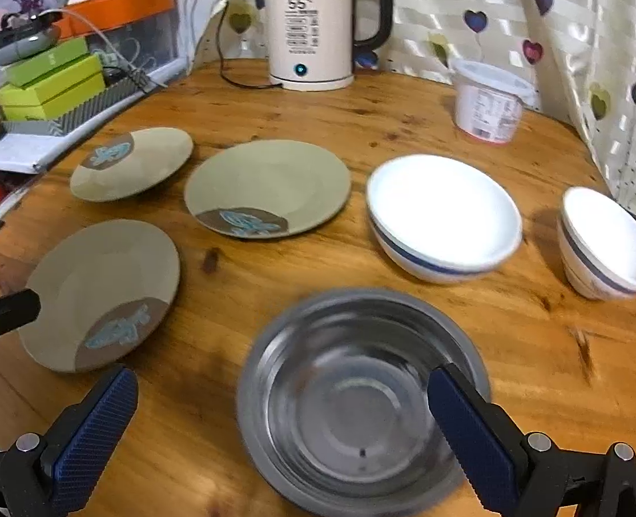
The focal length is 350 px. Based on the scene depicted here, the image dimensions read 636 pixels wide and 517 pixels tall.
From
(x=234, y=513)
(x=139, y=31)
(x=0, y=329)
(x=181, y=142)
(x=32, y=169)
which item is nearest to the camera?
(x=0, y=329)

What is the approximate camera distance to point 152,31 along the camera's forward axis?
61.7 cm

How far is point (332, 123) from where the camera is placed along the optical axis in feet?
1.43

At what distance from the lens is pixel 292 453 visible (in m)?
0.16

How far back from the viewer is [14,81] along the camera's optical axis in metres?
0.40

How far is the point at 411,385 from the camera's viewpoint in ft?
0.64

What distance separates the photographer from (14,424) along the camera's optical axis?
0.16 m

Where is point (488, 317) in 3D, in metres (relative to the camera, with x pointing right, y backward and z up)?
(0.128, -0.238, -0.043)

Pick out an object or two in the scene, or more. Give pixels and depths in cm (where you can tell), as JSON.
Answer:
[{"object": "smaller white bowl", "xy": [610, 240]}, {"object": "steel bowl", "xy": [361, 409], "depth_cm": 19.1}, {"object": "wide white bowl", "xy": [444, 215], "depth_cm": 26.0}, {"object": "white plastic tub", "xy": [490, 103], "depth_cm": 37.8}]

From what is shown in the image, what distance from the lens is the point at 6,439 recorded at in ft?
0.49

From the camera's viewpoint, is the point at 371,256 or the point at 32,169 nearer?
the point at 371,256

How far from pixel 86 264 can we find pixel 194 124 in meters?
0.26

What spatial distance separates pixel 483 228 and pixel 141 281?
266 mm

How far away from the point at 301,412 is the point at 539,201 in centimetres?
34.2

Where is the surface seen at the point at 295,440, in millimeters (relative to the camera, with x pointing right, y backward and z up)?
(-10, -171, -98)

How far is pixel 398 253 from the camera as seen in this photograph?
0.22 m

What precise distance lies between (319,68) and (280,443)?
51.4cm

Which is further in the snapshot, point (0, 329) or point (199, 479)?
point (199, 479)
